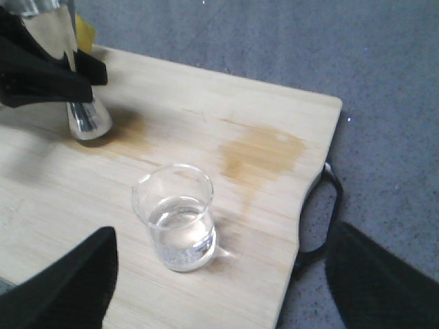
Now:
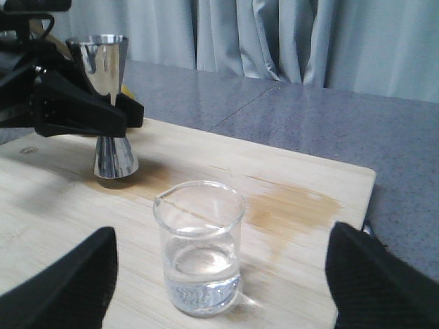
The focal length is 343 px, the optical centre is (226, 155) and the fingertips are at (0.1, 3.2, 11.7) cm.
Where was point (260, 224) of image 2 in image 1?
[233, 175]
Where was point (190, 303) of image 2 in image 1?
[176, 262]
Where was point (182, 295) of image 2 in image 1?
[169, 258]
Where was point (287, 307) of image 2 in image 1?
[256, 255]
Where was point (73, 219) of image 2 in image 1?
[62, 187]
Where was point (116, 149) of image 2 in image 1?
[87, 110]
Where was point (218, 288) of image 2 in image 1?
[199, 248]
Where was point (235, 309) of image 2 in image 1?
[214, 261]
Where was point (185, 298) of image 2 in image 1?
[171, 259]
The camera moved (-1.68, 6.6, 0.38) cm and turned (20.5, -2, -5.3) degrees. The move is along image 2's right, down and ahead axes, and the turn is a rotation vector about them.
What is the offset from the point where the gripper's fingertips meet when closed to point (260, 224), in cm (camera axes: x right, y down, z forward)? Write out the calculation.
Same point in image 1: (233, 175)
Lens distortion: small
Without the rotation = (233, 175) rotated by (-20.5, 2, 5.3) degrees = (238, 308)
Parallax in y = 308 - 224 = 84 px
Pixels from centre = 308 - 155 = 153 px
Depth = (focal length · move down - pixels from centre · move ahead) / parallax = (343 · 6.6 - 153 · 0.38) / 84 = (2263.8 - 58.14) / 84 = 2205.66 / 84 = 26.3 cm
Right of the camera = (x - centre x) · depth / focal length = (260 - 226) · 26.3 / 343 = 2.6 cm
Down from the camera = (y - centre y) · depth / focal length = (224 - 155) · 26.3 / 343 = 5.3 cm
Offset = (right, down, depth) - fingertips = (2.6, 5.3, 26.3) - (0.1, 3.2, 11.7) = (2.5, 2.1, 14.6) cm
Between the fingers? no
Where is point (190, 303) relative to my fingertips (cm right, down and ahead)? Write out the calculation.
Same point in image 1: (176, 262)
Lens distortion: small
Without the rotation = (176, 262) rotated by (-20.5, 2, 5.3) degrees = (161, 414)
Parallax in y = 414 - 303 = 111 px
Pixels from centre = 414 - 155 = 259 px
Depth = (focal length · move down - pixels from centre · move ahead) / parallax = (343 · 6.6 - 259 · 0.38) / 111 = (2263.8 - 98.42) / 111 = 2165.38 / 111 = 19.5 cm
Right of the camera = (x - centre x) · depth / focal length = (190 - 226) · 19.5 / 343 = -2.0 cm
Down from the camera = (y - centre y) · depth / focal length = (303 - 155) · 19.5 / 343 = 8.4 cm
Offset = (right, down, depth) - fingertips = (-2.0, 8.4, 19.5) - (0.1, 3.2, 11.7) = (-2.1, 5.2, 7.8) cm
Between the fingers? no
